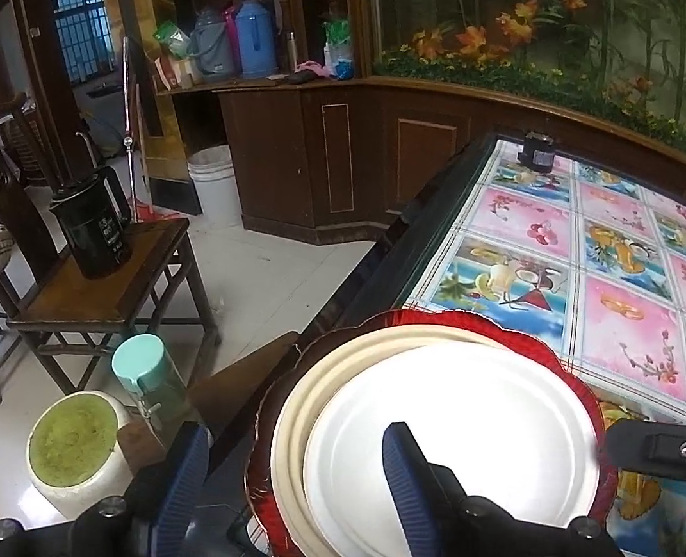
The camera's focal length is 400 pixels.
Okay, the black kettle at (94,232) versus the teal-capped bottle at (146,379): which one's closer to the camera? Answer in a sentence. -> I'd say the teal-capped bottle.
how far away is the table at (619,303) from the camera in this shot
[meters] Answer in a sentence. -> The depth is 0.33 m.
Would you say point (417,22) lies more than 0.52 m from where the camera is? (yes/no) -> Yes
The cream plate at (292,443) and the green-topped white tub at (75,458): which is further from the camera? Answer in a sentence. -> The green-topped white tub is farther.
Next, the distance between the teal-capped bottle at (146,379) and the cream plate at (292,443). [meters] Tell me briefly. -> Looks like 0.27 m.
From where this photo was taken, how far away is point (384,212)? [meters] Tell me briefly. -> 1.70 m or so.
